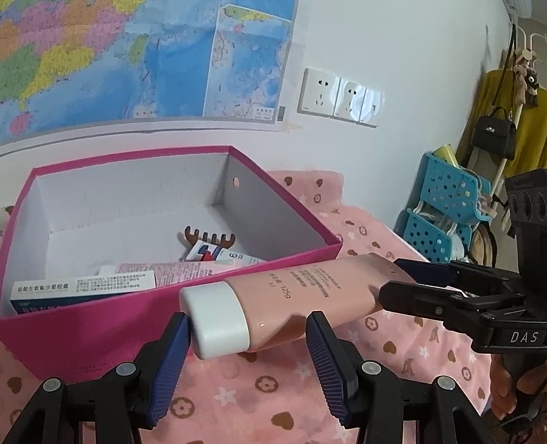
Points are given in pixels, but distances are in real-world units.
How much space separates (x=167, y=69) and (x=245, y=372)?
383 millimetres

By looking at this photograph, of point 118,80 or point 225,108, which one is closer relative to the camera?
point 118,80

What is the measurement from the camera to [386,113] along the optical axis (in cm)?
58.9

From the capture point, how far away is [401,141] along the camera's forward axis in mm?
682

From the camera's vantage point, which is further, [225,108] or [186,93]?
[225,108]

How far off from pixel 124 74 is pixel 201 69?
11.1 centimetres

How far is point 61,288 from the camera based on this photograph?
0.14 metres

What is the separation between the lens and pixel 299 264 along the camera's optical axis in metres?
0.22

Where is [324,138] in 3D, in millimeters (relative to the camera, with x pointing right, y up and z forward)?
(109, 174, 532)

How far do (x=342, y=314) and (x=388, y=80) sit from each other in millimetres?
610

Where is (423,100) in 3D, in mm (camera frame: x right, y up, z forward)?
(449, 370, 644)

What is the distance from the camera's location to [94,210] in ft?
1.03

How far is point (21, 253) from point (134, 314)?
155 millimetres

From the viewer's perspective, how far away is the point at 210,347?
0.334 feet

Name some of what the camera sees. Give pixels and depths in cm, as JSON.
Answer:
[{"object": "open magenta box", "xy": [84, 330], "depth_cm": 12.9}, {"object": "blue-and-white carton", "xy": [84, 289], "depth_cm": 14.3}, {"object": "white cap", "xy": [216, 321], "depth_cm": 10.6}, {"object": "brown comb", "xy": [212, 240], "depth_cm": 33.9}]

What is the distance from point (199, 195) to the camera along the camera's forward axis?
409 millimetres

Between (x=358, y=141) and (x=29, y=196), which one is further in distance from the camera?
(x=358, y=141)

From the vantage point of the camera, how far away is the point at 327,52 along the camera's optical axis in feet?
1.38
